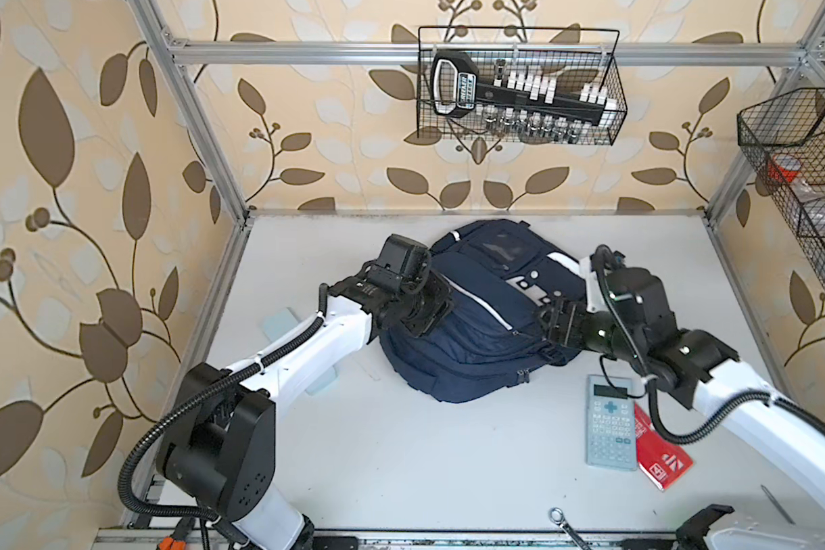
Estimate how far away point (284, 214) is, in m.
1.239
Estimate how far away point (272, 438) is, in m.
0.471
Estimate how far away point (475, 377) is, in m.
0.844
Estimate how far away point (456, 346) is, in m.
0.841
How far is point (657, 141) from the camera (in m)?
1.105
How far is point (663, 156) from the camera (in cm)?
113.4
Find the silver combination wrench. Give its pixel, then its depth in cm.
(556, 515), 80.0 cm
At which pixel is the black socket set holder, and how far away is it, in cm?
(457, 87), 87.6 cm
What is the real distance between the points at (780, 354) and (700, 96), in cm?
55.8
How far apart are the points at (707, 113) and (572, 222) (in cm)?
36.8
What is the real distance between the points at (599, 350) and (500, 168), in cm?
59.3
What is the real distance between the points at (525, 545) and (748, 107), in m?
0.818
